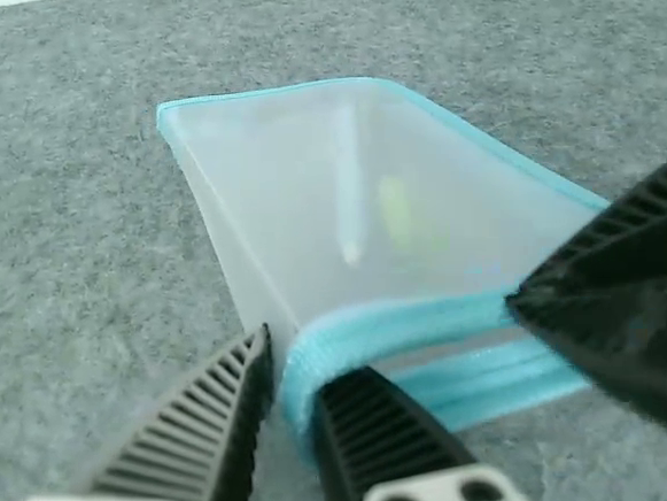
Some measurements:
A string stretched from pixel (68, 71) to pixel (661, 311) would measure 299 millimetres.
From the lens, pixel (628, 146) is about 237 millimetres away.
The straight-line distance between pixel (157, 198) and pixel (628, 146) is 215 millimetres.
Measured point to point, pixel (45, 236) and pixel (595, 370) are 220 millimetres apart.
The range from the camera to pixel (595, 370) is 90 millimetres.
